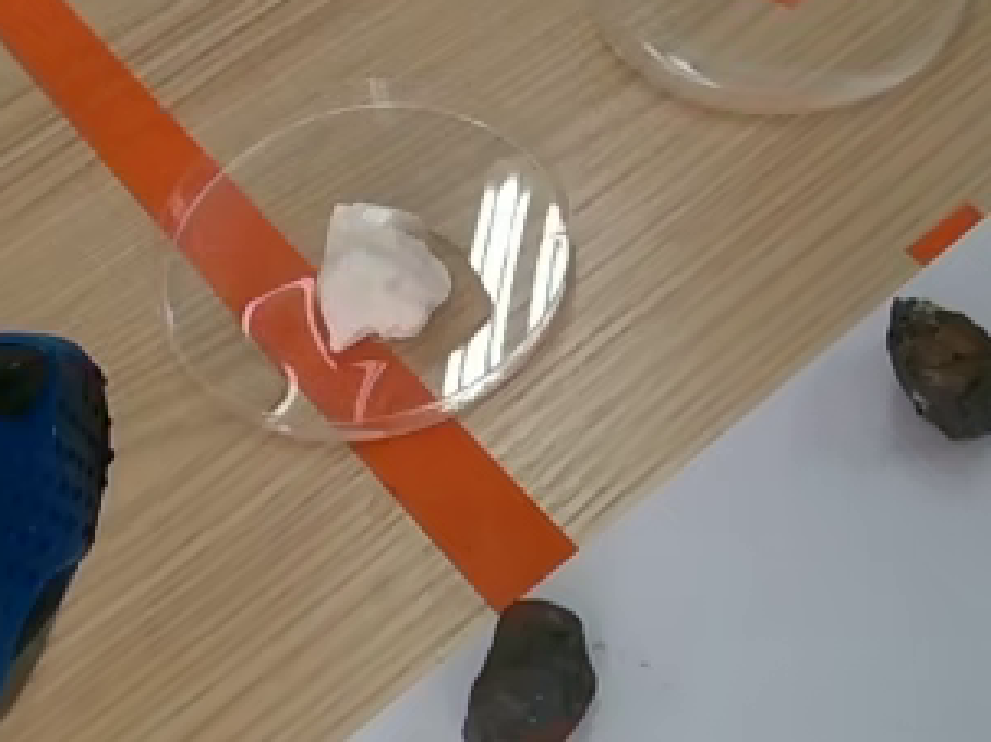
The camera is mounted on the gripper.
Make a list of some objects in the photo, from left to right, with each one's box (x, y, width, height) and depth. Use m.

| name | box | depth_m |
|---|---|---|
| clear petri dish | [160, 85, 412, 356] | 0.279 |
| white chunk | [317, 203, 134, 150] | 0.264 |

